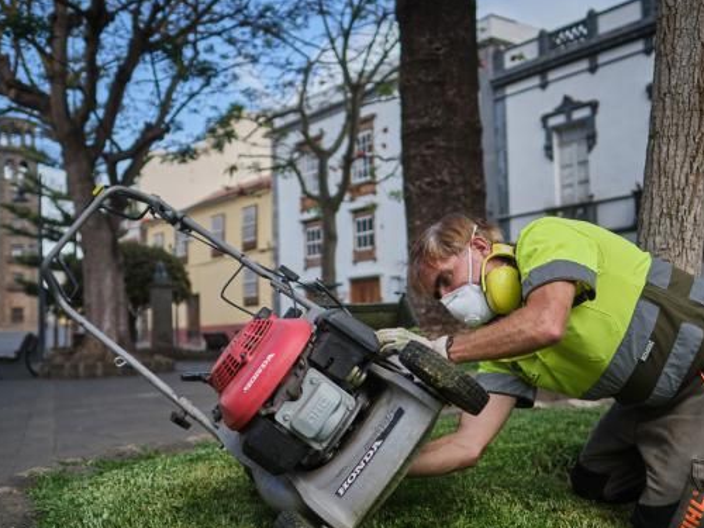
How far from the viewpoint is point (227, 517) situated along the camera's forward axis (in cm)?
278

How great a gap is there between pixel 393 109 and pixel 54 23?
45.3 ft

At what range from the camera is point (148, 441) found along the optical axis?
555 centimetres

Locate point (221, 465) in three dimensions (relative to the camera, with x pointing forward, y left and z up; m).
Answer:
(3.74, 0.61, -0.95)

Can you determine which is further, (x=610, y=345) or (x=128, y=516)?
(x=128, y=516)

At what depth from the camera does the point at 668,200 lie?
11.5 feet

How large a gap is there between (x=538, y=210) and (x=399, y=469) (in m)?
18.9

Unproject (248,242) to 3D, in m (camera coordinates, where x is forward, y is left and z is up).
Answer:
(34.00, 4.36, 0.87)

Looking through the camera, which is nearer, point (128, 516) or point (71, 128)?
point (128, 516)

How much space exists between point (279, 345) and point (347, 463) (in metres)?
0.39

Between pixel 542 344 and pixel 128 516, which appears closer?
pixel 542 344

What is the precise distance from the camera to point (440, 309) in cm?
642

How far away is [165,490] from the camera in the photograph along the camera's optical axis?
3.27 meters

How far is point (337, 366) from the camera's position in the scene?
218 cm

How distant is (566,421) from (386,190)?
22.2m

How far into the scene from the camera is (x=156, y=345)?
20716 mm

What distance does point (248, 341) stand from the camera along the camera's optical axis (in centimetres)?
231

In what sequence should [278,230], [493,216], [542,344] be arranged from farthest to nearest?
1. [278,230]
2. [493,216]
3. [542,344]

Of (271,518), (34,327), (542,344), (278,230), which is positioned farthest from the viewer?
(34,327)

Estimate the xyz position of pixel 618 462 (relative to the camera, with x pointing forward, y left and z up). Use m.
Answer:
(2.86, -0.97, -0.72)

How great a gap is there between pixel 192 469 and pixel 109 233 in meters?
11.4

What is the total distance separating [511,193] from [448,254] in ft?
62.8

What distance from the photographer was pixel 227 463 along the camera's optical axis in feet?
12.4
